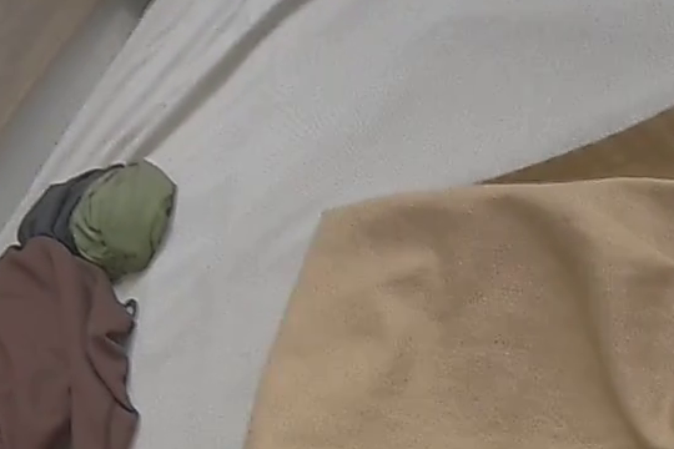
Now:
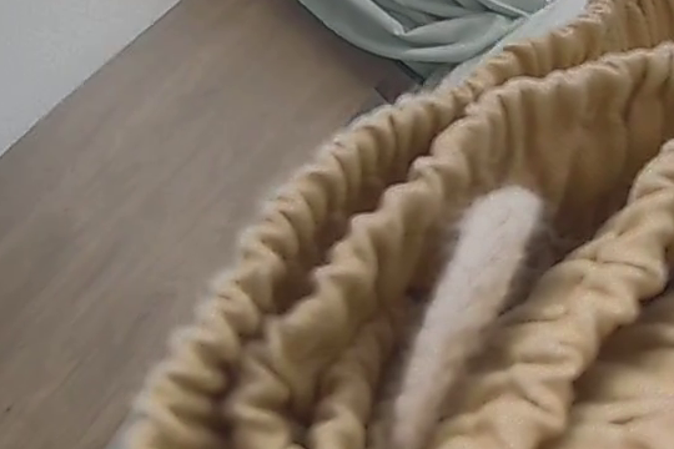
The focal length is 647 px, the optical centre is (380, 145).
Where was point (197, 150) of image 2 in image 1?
out of view
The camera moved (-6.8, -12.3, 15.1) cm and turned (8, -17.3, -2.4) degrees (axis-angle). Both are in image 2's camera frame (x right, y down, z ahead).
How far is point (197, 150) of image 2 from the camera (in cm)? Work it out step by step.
Same point in image 1: out of view, so can't triangulate
Depth ≈ 107.2 cm
